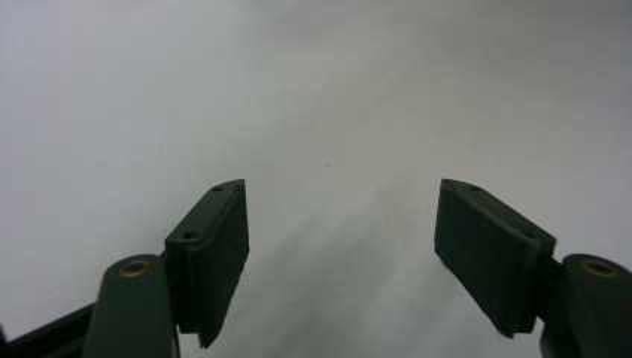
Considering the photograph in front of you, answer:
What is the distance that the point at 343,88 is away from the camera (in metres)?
0.170

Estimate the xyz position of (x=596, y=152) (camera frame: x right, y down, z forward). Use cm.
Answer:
(13.2, -1.2, 15.1)

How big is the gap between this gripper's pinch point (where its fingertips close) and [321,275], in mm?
31

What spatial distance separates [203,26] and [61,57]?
0.264ft

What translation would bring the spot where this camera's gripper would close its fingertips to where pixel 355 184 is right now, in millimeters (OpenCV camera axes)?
(8, -5, 28)

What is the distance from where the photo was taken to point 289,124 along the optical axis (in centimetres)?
15.8

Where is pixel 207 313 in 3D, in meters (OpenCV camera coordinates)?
(-0.023, 0.029, 0.069)

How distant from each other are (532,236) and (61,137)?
191 millimetres

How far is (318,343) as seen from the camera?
0.111 meters

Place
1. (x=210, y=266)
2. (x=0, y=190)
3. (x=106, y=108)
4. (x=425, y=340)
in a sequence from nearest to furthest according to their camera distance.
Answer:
(x=210, y=266)
(x=425, y=340)
(x=0, y=190)
(x=106, y=108)

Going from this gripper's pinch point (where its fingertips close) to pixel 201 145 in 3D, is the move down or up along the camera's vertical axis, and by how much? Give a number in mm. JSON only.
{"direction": "up", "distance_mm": 23}

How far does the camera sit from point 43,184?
0.141 metres

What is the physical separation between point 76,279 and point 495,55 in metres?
0.230

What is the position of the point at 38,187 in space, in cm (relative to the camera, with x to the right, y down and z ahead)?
(-12.2, 0.3, 14.1)

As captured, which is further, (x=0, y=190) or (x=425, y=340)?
(x=0, y=190)

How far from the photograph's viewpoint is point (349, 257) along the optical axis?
126 mm

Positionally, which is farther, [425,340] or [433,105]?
[433,105]

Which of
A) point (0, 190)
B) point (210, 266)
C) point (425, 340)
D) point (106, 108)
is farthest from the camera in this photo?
point (106, 108)

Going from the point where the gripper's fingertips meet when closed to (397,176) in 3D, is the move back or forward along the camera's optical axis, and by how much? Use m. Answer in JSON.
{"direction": "forward", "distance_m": 0.030}

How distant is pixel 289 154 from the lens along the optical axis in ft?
0.490

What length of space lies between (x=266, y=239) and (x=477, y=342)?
85 mm

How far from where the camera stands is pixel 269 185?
0.141 m

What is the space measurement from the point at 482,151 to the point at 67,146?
195 mm

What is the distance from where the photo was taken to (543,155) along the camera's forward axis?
150mm

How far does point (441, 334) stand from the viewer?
0.368ft

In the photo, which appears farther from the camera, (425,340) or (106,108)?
(106,108)

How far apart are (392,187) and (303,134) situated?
0.049m
